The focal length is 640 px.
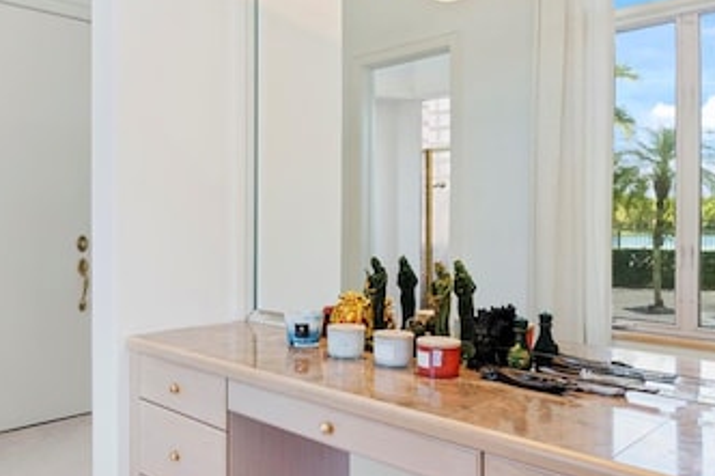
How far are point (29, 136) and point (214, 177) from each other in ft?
5.37

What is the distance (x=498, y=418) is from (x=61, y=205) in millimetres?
2906

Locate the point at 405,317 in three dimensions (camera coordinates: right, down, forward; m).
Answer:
(0.12, 0.22, 1.85)

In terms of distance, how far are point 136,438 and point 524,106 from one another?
1.49m

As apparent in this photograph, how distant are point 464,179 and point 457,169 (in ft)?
0.11

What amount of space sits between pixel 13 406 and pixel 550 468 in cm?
301

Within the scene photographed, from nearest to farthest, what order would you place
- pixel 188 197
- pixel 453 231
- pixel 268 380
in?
pixel 268 380
pixel 453 231
pixel 188 197

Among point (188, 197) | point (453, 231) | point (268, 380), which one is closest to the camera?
point (268, 380)

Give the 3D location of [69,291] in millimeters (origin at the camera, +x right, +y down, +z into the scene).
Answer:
(-1648, 312, 3414)

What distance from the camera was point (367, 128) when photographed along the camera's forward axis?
2084 millimetres

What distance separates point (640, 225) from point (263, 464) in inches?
44.2

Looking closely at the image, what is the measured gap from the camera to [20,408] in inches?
125

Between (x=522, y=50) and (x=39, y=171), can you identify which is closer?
(x=522, y=50)

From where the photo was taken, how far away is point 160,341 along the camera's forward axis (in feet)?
6.22

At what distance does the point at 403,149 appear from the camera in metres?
1.94

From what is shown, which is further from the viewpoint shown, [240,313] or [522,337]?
[240,313]

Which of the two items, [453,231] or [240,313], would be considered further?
[240,313]

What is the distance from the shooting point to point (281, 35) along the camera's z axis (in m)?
2.29

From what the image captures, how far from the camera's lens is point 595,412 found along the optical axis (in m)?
1.31

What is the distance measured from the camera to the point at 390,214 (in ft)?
6.52

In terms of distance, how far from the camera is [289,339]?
1.87m

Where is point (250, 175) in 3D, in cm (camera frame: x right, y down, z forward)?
(-40, -23, 232)

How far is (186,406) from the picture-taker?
1768 millimetres
